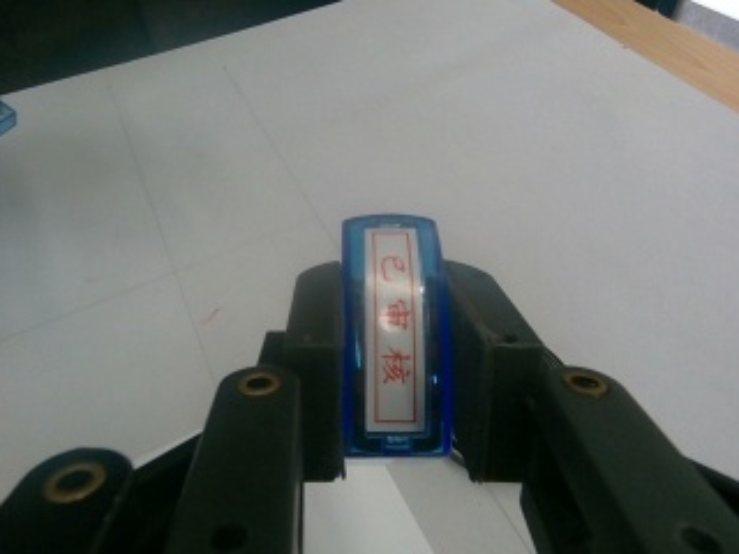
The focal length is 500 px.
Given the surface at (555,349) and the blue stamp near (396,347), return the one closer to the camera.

The blue stamp near (396,347).

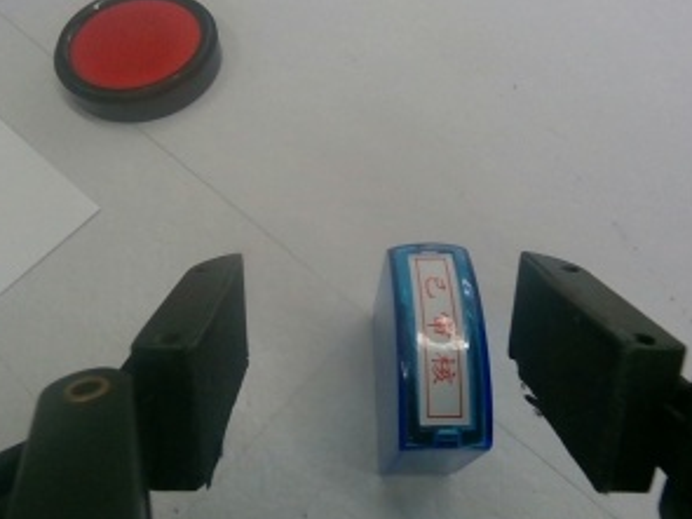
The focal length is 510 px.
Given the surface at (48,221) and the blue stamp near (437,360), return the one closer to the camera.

The blue stamp near (437,360).

